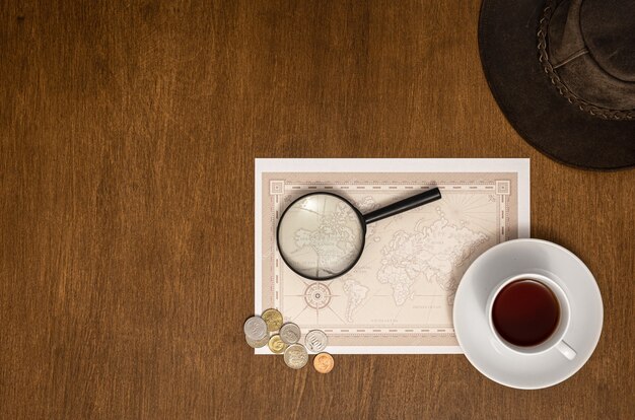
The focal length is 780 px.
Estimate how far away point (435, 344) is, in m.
0.86
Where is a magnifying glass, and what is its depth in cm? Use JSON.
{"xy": [332, 232], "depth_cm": 84.7}
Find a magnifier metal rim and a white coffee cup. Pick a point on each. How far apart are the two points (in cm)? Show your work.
Magnifier metal rim: pixel (358, 254), depth ≈ 84.5 cm
White coffee cup: pixel (559, 330), depth ≈ 80.7 cm
Difference in the image plane ≈ 21.9 cm
Depth difference = 84.5 - 80.7 = 3.8 cm
Straight-line distance = √(difference in the image plane² + depth difference²) = √(21.9² + 3.8²) = 22.2 cm
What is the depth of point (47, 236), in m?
0.87
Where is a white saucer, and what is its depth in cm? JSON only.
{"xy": [484, 336], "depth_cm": 84.3}
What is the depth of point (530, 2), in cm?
81.7
